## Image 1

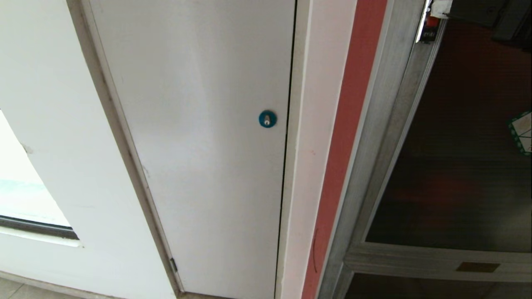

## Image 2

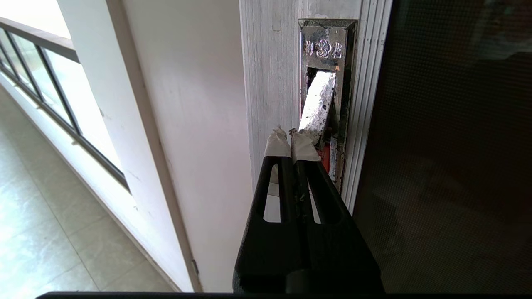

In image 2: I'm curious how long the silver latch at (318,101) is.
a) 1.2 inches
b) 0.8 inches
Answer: a)
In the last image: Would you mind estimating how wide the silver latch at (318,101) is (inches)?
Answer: 0.5 inches.
